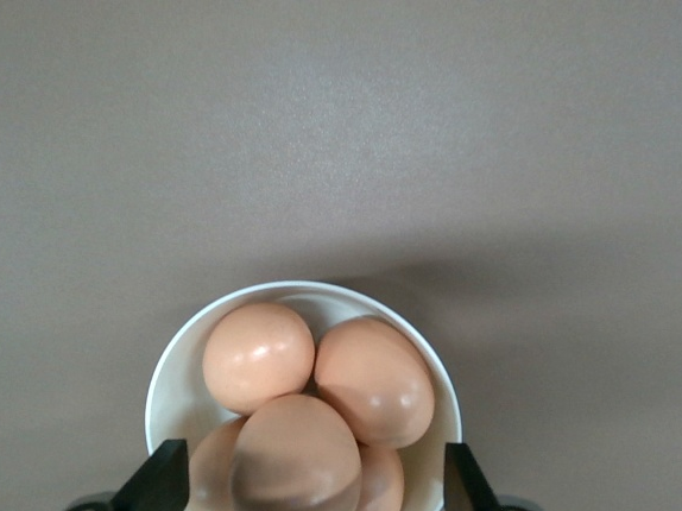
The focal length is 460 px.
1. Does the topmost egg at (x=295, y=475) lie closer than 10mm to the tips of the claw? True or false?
false
